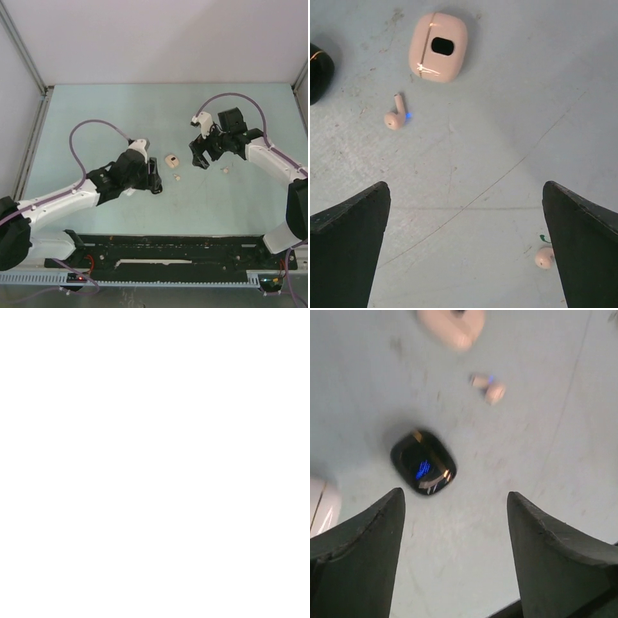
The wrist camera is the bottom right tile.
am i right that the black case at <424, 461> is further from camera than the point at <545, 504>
No.
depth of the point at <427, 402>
0.235m.
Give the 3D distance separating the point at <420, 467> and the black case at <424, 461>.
0.005m.
